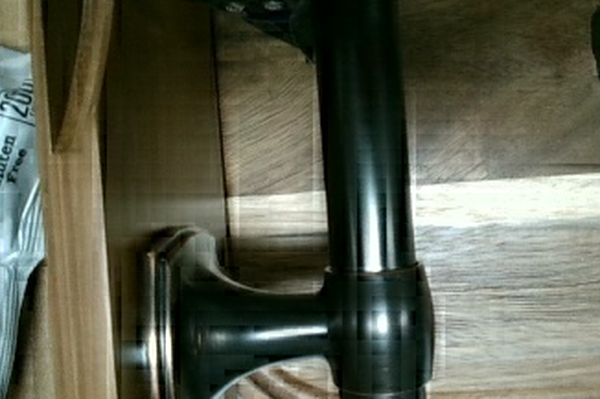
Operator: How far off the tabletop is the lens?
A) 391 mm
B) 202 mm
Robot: B)
